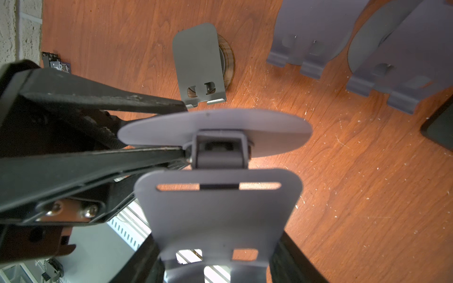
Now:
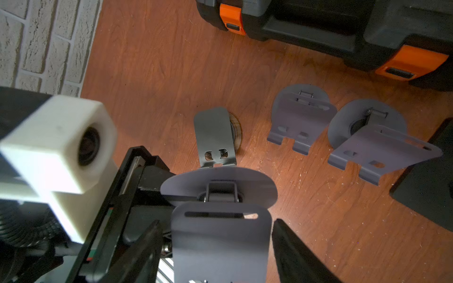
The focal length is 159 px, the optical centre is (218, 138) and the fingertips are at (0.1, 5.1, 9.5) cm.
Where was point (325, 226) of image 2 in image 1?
[330, 173]
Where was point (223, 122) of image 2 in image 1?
[212, 45]
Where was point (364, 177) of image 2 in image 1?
[394, 105]
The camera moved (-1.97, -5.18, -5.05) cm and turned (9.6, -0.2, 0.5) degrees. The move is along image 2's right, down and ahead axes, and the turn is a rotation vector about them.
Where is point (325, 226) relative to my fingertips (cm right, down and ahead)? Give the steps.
Same point in image 1: (330, 173)
Lens distortion: small, but non-square pixels can throw off triangulation
Depth by eye ≈ 24.5 cm
Right of the camera ≈ 16.5 cm
Down from the camera ≈ 12.6 cm
From the fingertips = (right, down, depth) - fingertips = (16.5, 12.6, 24.5) - (0.1, 5.1, 9.5) = (16.4, 7.5, 15.0) cm
Is that point where the fingertips would close? no
